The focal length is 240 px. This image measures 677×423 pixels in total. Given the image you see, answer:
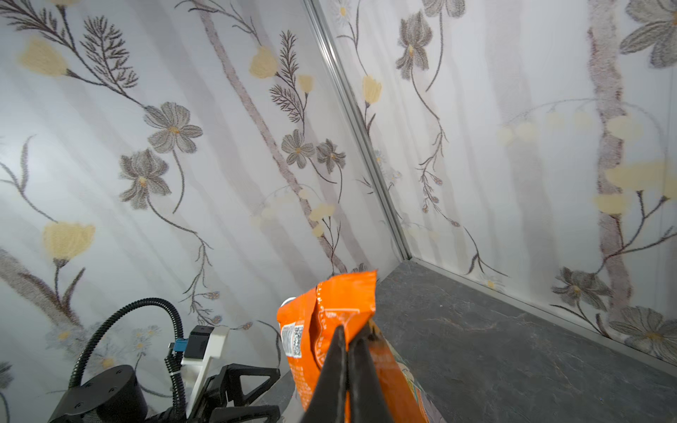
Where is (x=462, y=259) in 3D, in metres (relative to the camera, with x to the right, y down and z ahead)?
(0.344, 0.159, 0.719)

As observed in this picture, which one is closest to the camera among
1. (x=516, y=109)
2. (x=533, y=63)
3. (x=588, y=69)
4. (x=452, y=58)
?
(x=588, y=69)

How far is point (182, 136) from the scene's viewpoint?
55.6 centimetres

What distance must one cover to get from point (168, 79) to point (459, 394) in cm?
88.4

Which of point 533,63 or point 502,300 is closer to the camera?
point 533,63

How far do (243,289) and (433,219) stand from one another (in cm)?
58.6

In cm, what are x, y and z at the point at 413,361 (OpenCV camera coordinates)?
(16.0, 36.0, 57.9)

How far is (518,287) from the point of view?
1.987 feet

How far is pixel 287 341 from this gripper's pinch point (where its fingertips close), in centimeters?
3.7

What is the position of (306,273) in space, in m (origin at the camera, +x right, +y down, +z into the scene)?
(-0.130, 0.208, 0.757)

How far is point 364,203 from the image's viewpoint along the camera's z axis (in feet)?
2.743

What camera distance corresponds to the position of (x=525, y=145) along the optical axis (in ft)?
1.459

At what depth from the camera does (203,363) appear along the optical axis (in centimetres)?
31.1

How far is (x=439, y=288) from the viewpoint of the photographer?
2.381 feet

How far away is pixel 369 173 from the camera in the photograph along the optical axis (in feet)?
2.723

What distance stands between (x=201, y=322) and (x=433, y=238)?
2.295 ft

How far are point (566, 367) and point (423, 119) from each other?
551mm

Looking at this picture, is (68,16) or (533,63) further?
(68,16)

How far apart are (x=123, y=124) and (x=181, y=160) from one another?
0.116 m

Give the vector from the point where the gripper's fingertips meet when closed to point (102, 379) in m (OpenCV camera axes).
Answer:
(-0.292, 0.147, 0.192)

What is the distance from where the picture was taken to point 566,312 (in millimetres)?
532

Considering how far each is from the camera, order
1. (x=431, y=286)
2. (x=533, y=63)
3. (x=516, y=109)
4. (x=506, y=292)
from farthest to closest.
(x=431, y=286) → (x=506, y=292) → (x=516, y=109) → (x=533, y=63)

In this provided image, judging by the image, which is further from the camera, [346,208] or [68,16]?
[346,208]

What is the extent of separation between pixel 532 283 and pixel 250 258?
2.352 feet

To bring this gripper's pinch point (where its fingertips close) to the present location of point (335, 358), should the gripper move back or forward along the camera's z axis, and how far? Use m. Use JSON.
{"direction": "back", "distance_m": 0.017}

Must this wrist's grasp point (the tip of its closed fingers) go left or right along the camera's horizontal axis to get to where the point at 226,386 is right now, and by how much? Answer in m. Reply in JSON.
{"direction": "left", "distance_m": 0.182}

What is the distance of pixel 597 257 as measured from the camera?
0.439m
